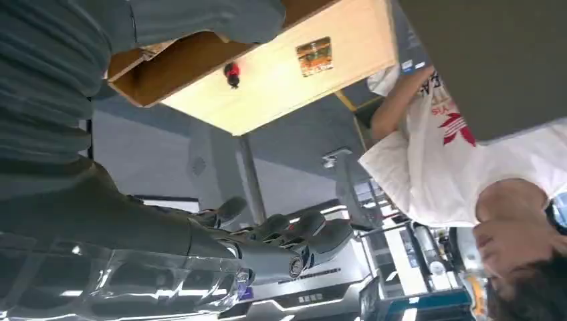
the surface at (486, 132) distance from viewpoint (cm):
22.7
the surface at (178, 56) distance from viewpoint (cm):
22.4
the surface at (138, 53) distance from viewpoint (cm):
20.6
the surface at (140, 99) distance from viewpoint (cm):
23.5
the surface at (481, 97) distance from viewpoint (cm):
23.8
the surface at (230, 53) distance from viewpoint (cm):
20.4
